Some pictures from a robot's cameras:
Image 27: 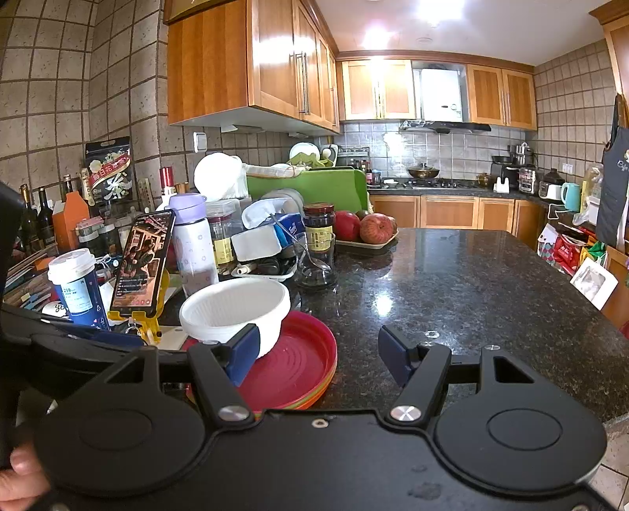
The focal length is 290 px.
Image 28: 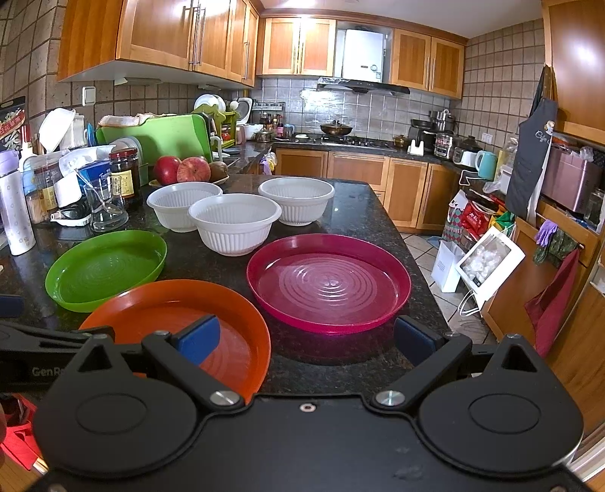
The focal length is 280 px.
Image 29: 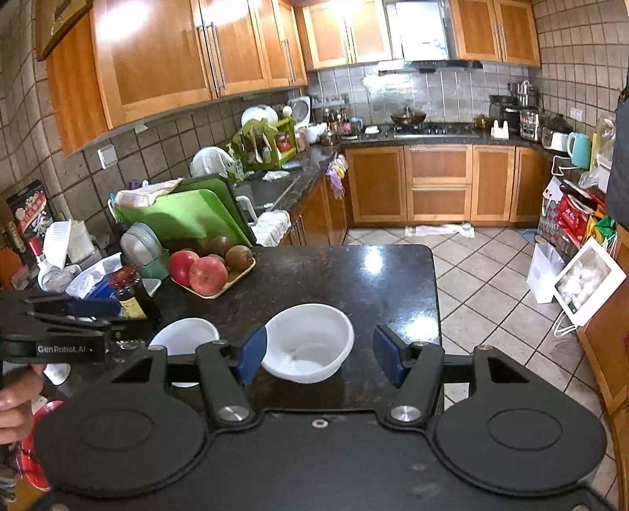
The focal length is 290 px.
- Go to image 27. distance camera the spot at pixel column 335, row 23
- The camera sees the spot at pixel column 335, row 23 at a depth of 1.71 m.
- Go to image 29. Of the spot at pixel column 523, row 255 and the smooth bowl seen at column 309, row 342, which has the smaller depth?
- Comparing the spot at pixel column 523, row 255 with the smooth bowl seen at column 309, row 342, the nearer to the camera is the smooth bowl seen at column 309, row 342.
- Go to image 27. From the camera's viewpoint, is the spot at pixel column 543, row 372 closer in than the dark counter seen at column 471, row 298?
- yes
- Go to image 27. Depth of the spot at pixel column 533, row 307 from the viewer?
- The depth at the spot at pixel column 533, row 307 is 0.39 m.
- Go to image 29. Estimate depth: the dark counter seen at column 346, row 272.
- The distance between the camera and the dark counter seen at column 346, row 272 comes out to 0.57 m.
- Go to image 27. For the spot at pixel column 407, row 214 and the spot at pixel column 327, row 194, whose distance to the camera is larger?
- Between the spot at pixel column 407, row 214 and the spot at pixel column 327, row 194, the greater distance from the camera belongs to the spot at pixel column 407, row 214.
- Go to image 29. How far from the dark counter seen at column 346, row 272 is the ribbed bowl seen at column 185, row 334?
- The segment joining the ribbed bowl seen at column 185, row 334 and the dark counter seen at column 346, row 272 has a length of 0.32 m.
